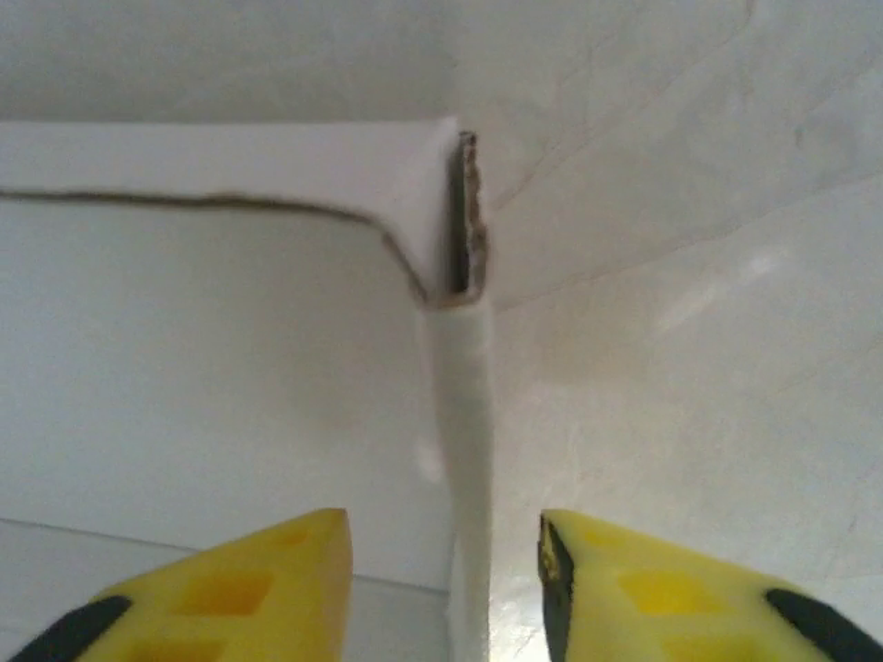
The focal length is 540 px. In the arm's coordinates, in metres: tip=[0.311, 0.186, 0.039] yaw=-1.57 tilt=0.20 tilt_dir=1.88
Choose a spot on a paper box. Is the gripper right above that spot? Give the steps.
Paper box: at (246, 337)
Where the gripper would land: (464, 446)
Offset right in the picture ≈ -0.046 m
Offset up in the picture ≈ 0.021 m
Picture right, in the arm's axes = (cos(yaw), sin(yaw)) = (cos(-1.57), sin(-1.57)) = (0.001, -1.000)
Picture up, in the arm's axes = (-sin(yaw), cos(yaw)) = (1.000, 0.001)
Move = offset right * picture right + offset up * picture up = -0.046 * (0.001, -1.000) + 0.021 * (1.000, 0.001) = (0.021, 0.046) m
New position = tip + move = (0.311, 0.186) + (0.021, 0.046) = (0.332, 0.232) m
Length of the move = sqrt(0.021^2 + 0.046^2) = 0.051 m
Lined up (within 0.02 m)? 0.051 >= 0.02, so no
